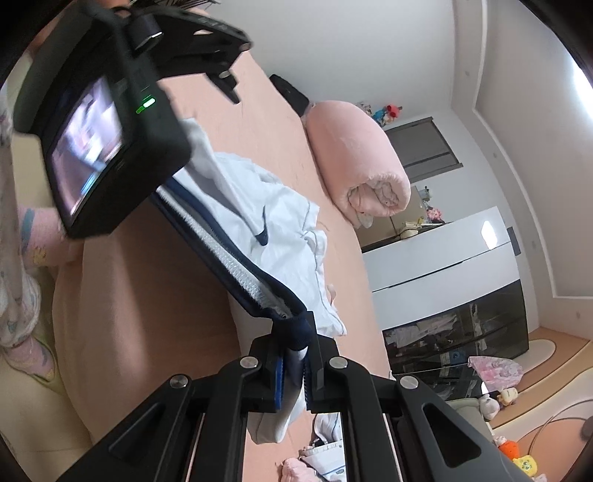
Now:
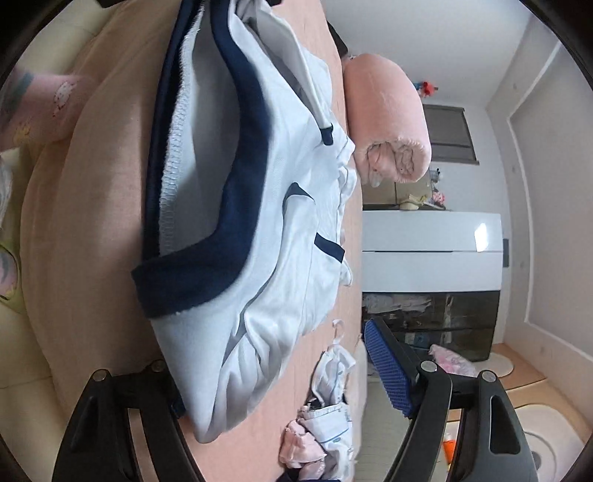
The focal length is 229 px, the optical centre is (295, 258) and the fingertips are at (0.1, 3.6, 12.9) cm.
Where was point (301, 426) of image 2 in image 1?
[302, 462]
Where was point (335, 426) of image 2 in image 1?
[336, 460]
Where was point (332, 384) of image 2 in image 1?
[332, 424]
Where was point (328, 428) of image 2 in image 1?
[328, 462]
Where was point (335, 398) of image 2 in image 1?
[336, 436]
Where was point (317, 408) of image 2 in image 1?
[317, 446]
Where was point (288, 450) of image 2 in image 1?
[285, 480]
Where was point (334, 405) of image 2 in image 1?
[335, 442]
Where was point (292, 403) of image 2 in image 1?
[291, 448]
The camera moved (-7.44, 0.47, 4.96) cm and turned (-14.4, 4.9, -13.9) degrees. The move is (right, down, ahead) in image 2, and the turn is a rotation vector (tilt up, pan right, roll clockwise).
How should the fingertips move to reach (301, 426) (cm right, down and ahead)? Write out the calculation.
Same point in image 1: (302, 462)
Lens distortion: too large to triangulate
Depth by eye ~ 20.3 cm
Right of the camera ~ 0.6 cm
Down from the camera ~ 18.5 cm
From the fingertips = (right, down, depth) - fingertips = (0.6, 18.5, 20.3) - (0.1, 3.6, 12.9) = (0.5, 14.9, 7.4) cm
Between the fingers? no
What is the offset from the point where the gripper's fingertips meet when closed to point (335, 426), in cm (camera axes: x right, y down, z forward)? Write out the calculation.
Same point in image 1: (336, 460)
Lens distortion: too large to triangulate
Depth by eye ~ 21.6 cm
Right of the camera ~ 4.8 cm
Down from the camera ~ 20.0 cm
From the fingertips = (right, down, depth) - fingertips = (4.8, 20.0, 21.6) - (0.1, 3.6, 12.9) = (4.7, 16.4, 8.7) cm
Between the fingers? no
